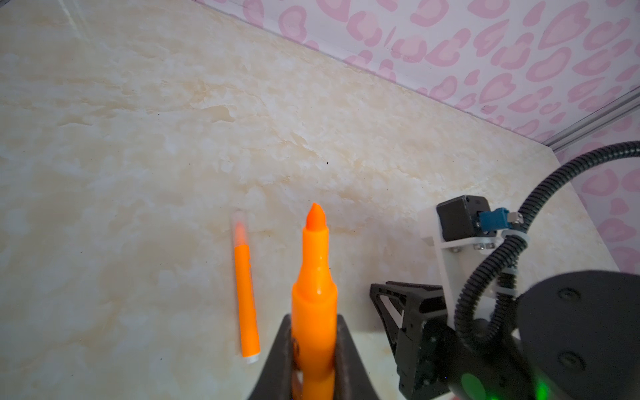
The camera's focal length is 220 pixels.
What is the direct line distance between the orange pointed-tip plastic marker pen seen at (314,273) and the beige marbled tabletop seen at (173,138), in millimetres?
276 millimetres.
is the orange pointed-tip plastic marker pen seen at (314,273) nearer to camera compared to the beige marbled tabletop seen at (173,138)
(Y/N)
Y.
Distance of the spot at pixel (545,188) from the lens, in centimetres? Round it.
13 centimetres.
